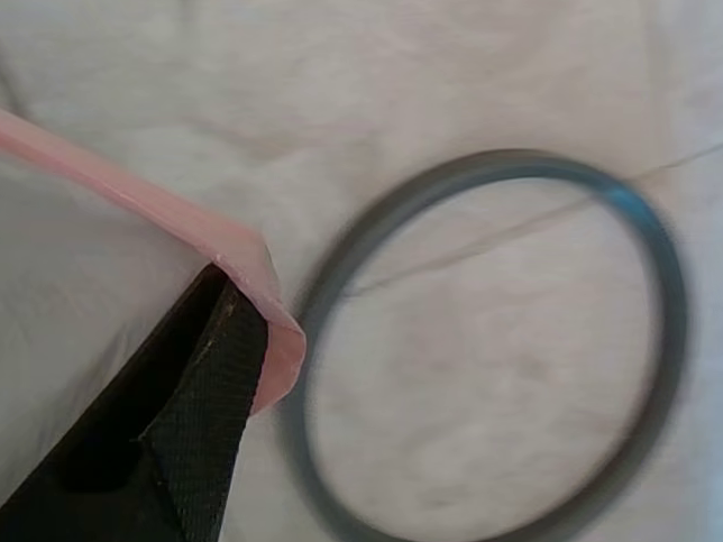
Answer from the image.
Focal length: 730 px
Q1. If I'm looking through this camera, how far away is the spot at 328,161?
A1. 0.353 m

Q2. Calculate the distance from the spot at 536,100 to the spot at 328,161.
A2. 0.116 m

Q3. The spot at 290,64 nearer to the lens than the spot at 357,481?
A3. yep

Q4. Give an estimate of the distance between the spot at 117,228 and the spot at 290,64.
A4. 0.105 m

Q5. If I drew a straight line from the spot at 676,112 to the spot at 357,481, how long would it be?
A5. 0.282 m

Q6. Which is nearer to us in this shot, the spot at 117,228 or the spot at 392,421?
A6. the spot at 117,228

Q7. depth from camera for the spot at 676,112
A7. 0.406 m

